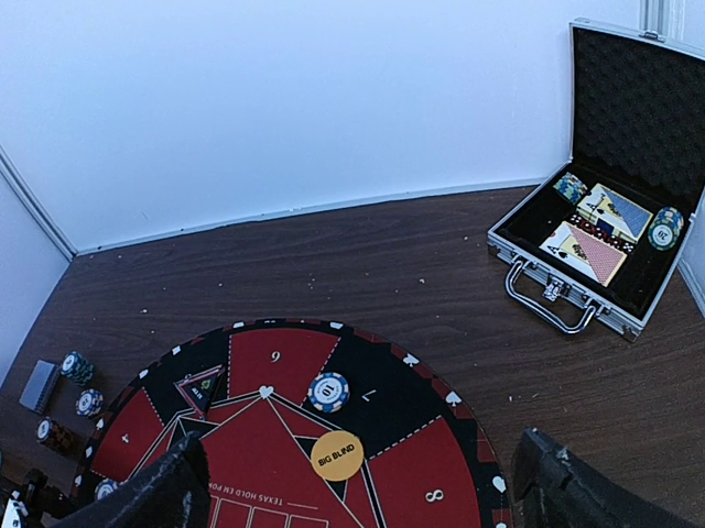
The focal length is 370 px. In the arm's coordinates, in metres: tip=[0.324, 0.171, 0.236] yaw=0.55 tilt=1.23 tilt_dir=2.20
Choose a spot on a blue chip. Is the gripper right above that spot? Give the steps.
Blue chip: pixel (328, 391)
Going straight down, the gripper lands at: (429, 527)
Error right in the picture ≈ -0.083 m
Error up in the picture ≈ 0.135 m
Picture right, in the arm's axes = (cos(yaw), sin(yaw)) = (cos(0.55), sin(0.55)) = (0.853, 0.523)
Picture up, in the arm's axes = (-sin(yaw), cos(yaw)) = (-0.523, 0.853)
Move = error right · picture right + error up · picture up = -0.083 · (0.853, 0.523) + 0.135 · (-0.523, 0.853) = (-0.141, 0.072) m
New position = tip + move = (0.324, 0.171) + (-0.141, 0.072) = (0.183, 0.243) m
Distance to move = √((-0.141)² + 0.072²) = 0.158 m
Lined up (within 0.02 m)? 0.158 ≥ 0.02, so no
